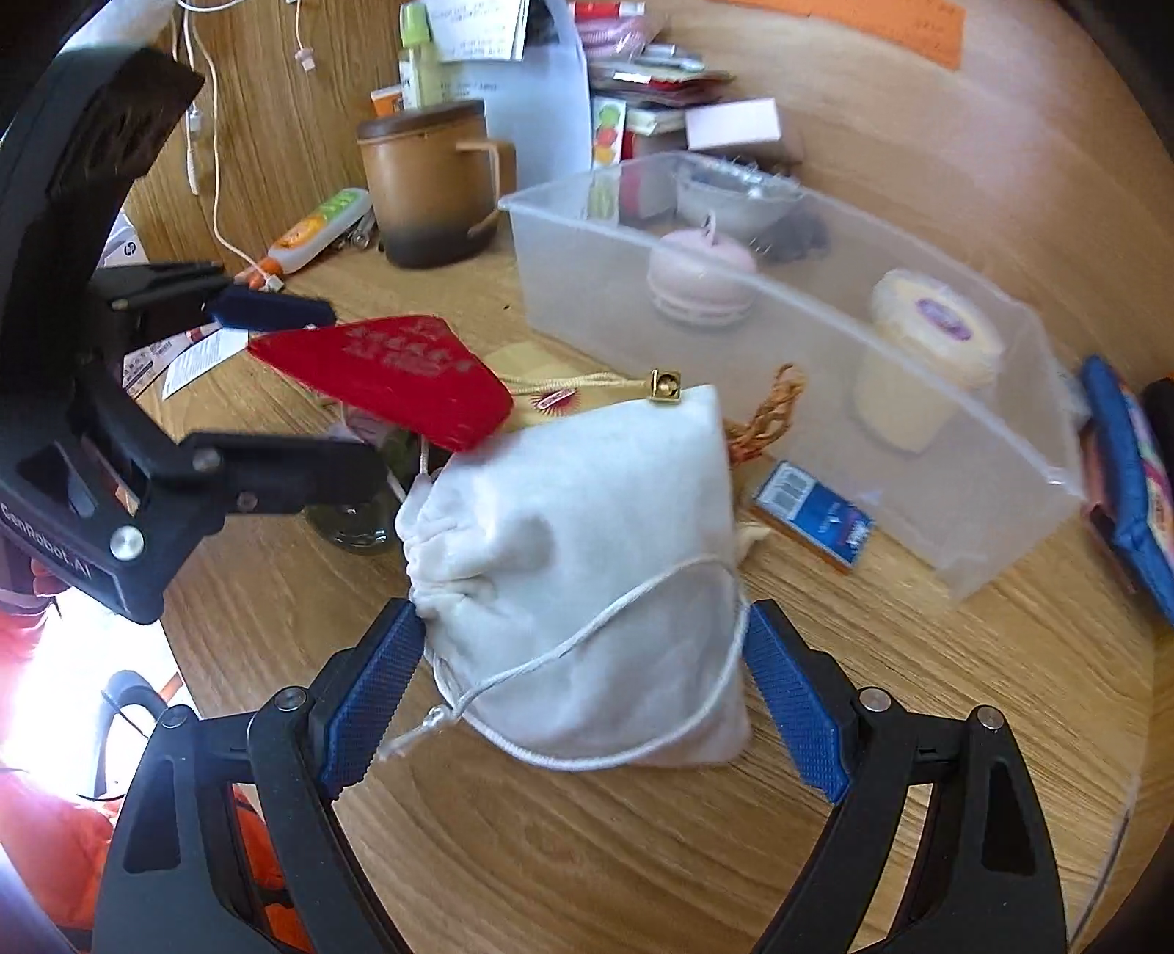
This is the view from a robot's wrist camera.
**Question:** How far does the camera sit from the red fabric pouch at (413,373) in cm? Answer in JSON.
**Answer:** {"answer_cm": 11.0}

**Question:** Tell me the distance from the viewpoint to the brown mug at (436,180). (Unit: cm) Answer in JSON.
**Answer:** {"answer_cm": 22.6}

